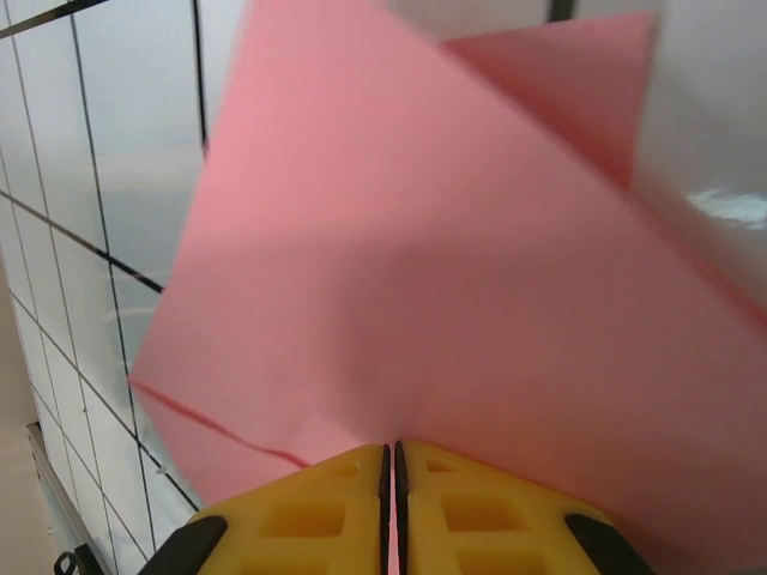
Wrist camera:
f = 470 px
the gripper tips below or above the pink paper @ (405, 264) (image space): below
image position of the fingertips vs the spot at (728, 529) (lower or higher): higher
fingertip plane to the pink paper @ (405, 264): 1.5 cm
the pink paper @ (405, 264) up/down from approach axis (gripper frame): up: 3.7 cm
